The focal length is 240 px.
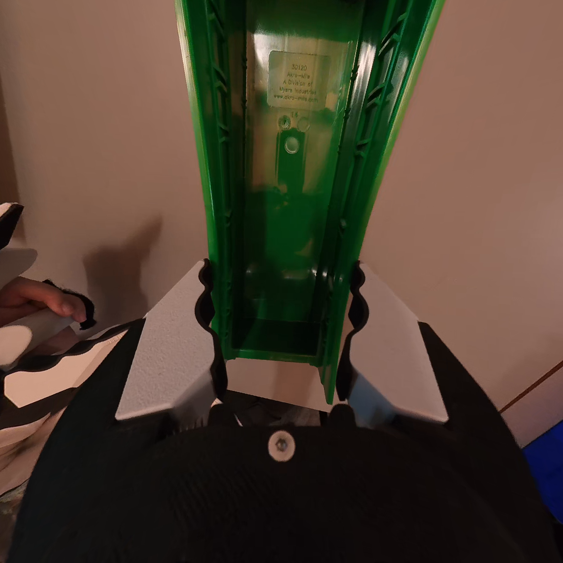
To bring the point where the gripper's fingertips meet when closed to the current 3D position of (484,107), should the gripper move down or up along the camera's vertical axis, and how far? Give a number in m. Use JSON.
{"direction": "up", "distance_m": 0.131}

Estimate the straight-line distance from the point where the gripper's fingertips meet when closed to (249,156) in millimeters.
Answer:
84

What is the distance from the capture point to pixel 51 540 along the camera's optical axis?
0.041m

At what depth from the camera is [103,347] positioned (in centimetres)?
15.2

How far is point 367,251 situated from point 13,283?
326 mm

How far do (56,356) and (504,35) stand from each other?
40.0cm

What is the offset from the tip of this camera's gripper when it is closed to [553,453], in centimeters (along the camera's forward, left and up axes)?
(25.0, -46.4, -30.8)

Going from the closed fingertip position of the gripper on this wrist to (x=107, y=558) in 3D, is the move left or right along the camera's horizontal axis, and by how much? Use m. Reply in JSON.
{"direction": "left", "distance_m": 0.027}

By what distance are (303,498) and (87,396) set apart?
60 millimetres

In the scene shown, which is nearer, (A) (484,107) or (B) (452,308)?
(A) (484,107)

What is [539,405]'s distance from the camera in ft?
1.247

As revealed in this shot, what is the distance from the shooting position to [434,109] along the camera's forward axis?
200 millimetres

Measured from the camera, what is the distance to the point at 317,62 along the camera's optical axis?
0.152 metres

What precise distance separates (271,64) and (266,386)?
385 mm

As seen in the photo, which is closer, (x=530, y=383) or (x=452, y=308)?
(x=452, y=308)

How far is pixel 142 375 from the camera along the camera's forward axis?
0.068 metres

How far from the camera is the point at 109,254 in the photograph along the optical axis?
0.280 m

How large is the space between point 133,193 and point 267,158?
0.159 m

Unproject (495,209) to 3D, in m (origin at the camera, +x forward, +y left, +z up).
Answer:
(0.237, -0.215, 0.072)

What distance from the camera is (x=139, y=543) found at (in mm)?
38

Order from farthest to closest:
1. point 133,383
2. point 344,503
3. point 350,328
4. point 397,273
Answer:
point 350,328 > point 397,273 > point 133,383 > point 344,503

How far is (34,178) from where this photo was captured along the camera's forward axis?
0.241 metres

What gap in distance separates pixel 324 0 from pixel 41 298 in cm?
30.1

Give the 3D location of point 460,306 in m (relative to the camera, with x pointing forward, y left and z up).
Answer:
(0.293, -0.222, -0.031)

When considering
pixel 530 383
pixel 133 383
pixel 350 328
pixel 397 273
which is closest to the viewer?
pixel 133 383

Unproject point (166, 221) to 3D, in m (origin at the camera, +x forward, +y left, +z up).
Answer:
(0.258, 0.126, 0.065)

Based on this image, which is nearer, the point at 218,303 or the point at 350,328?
the point at 218,303
